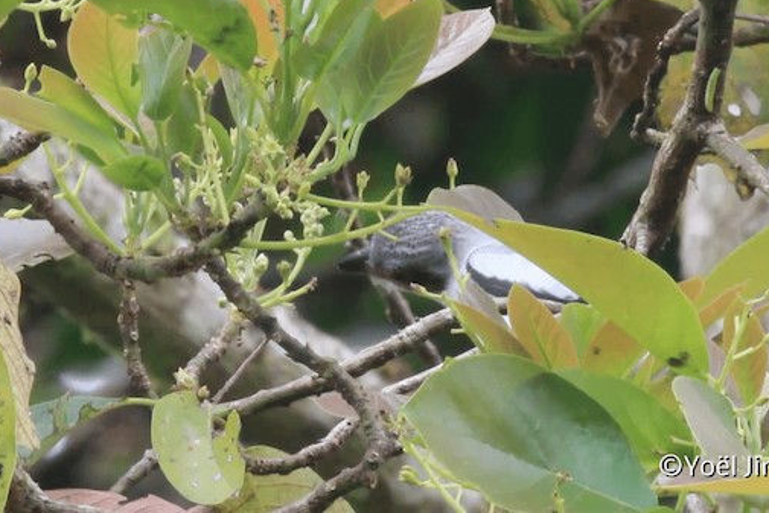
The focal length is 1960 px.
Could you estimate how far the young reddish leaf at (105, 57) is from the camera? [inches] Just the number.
29.2
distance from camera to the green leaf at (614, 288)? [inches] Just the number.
27.5
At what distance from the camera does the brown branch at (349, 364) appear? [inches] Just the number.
34.2
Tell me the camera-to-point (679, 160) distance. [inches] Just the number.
32.6
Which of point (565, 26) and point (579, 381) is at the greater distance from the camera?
point (565, 26)
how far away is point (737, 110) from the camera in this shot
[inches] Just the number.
45.3
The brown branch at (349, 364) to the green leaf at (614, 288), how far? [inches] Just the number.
7.9
